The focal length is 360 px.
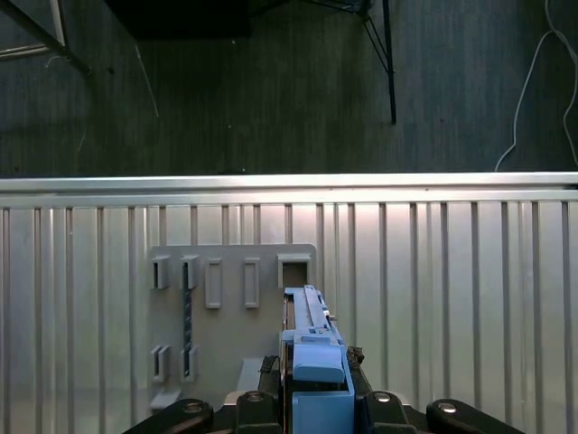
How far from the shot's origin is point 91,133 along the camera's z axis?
127.6 cm

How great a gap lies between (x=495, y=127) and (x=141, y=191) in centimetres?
130.2

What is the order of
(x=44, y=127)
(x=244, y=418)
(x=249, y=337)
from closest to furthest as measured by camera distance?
(x=244, y=418)
(x=249, y=337)
(x=44, y=127)

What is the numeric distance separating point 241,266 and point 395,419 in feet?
1.16

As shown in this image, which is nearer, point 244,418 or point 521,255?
point 244,418

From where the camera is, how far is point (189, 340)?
0.43m

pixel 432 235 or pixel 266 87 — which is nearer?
pixel 432 235

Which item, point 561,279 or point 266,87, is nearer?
point 561,279

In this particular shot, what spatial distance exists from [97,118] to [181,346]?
1136mm

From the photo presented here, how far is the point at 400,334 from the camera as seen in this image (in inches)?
17.79

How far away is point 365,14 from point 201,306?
1200 mm

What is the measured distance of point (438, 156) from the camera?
1.29 meters

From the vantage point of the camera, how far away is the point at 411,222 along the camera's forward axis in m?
0.46

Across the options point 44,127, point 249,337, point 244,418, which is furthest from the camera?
point 44,127

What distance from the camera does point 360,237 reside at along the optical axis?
45.3 cm

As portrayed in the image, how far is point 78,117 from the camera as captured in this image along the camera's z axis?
1277mm

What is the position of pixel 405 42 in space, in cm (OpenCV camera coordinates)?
(42.2, -64.9, 129.2)

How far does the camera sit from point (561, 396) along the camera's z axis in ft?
1.48

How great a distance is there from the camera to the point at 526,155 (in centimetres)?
129.7

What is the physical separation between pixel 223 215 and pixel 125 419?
284 millimetres

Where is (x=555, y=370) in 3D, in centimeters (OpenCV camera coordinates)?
(34.2, 19.1, 45.3)

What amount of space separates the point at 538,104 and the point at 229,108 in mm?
1134

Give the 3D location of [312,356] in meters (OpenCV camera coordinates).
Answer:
(0.008, 0.048, 0.127)
